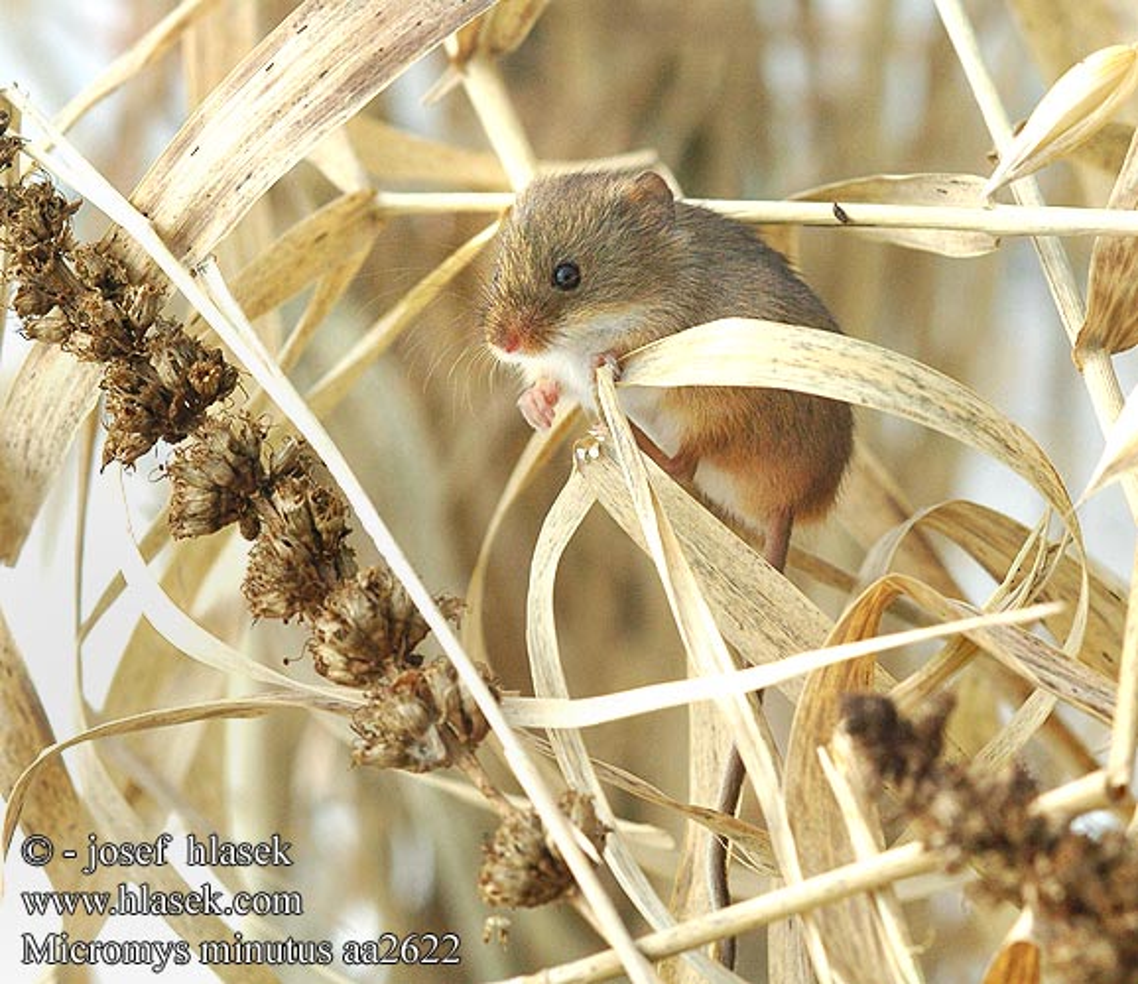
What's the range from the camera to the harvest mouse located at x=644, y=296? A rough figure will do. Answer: The depth is 35cm.
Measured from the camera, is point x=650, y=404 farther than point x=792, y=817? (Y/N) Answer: Y
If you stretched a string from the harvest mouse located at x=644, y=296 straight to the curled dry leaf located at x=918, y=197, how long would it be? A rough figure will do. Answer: Just about 5cm.
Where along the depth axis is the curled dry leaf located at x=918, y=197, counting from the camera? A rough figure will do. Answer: 30cm.
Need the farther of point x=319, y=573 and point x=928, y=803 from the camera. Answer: Point x=319, y=573, I'd say.
